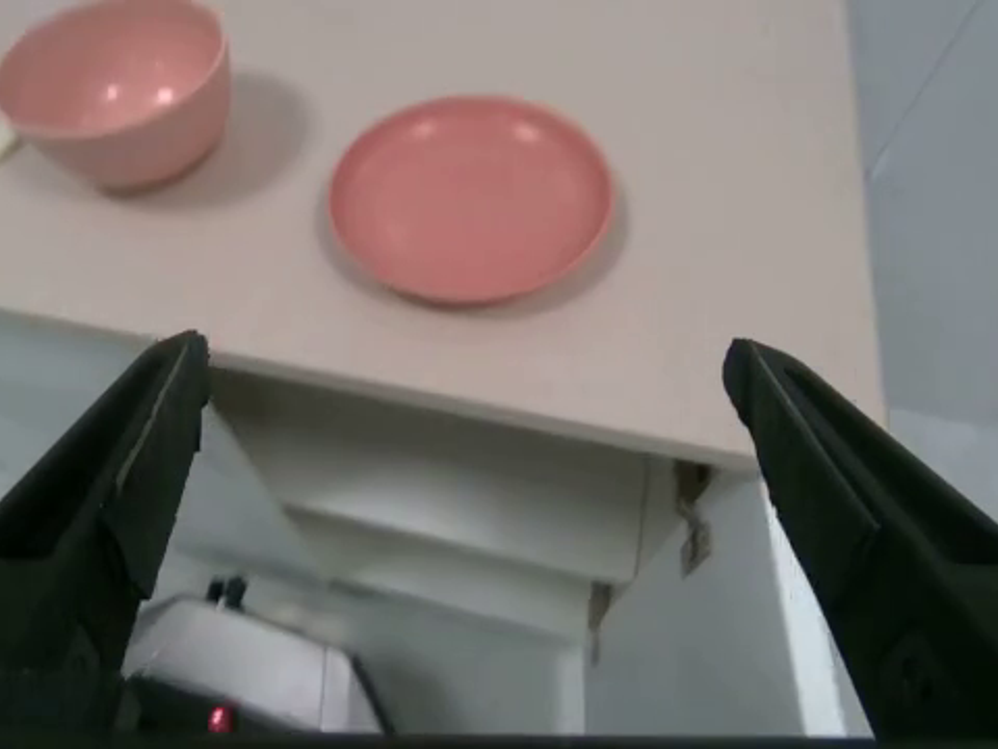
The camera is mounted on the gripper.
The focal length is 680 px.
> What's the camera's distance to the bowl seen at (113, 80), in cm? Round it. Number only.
48
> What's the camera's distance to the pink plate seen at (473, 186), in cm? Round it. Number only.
46
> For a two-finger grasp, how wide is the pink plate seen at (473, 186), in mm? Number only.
176
